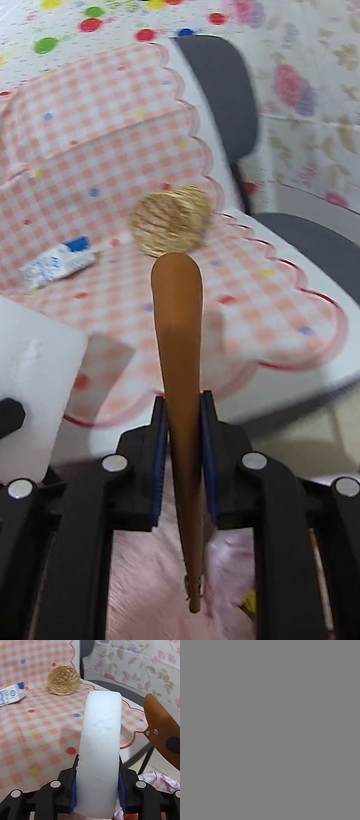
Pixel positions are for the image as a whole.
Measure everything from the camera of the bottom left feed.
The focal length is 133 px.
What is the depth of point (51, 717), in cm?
26.0
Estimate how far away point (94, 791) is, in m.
0.087
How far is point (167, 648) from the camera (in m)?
0.455
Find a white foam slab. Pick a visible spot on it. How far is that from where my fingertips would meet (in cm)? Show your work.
Where the fingertips would meet: at (96, 760), depth: about 13.1 cm
White foam slab: at (101, 743), depth: about 9.9 cm
Forward = object depth - fingertip depth = 9.9 - 13.1 = -3.2 cm
Right of the fingertips: about 0.4 cm
Down from the fingertips: about -2.2 cm
Total distance = sqrt(forward^2 + right^2 + down^2) = sqrt((-3.2)^2 + 0.4^2 + (-2.2)^2) = 3.9 cm
